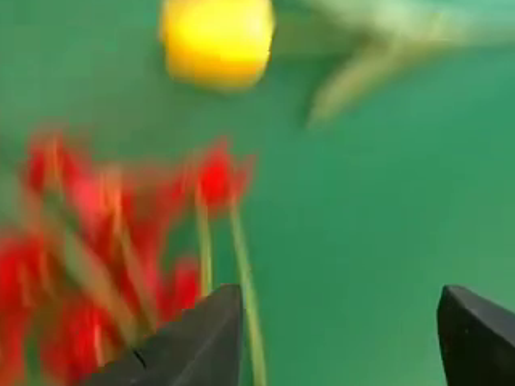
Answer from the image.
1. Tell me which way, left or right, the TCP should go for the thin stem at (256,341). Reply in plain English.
Relative to my fingers, the thin stem at (256,341) is on my left.
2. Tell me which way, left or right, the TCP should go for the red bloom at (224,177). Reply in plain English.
Relative to my fingers, the red bloom at (224,177) is on my left.
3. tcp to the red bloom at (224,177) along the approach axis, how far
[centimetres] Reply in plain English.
The red bloom at (224,177) lies ahead of the gripper tips, along the gripper axis, by 14.6 cm.
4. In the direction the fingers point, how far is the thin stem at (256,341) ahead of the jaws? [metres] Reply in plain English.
Moving straight along its axis, the tool tip reaches the level of the thin stem at (256,341) after 0.123 m.
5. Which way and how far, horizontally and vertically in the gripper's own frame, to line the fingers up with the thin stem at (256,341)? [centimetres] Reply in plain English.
To center the thin stem at (256,341) on the tool axis, the gripper moves 2.1 cm left and 8.9 cm down.
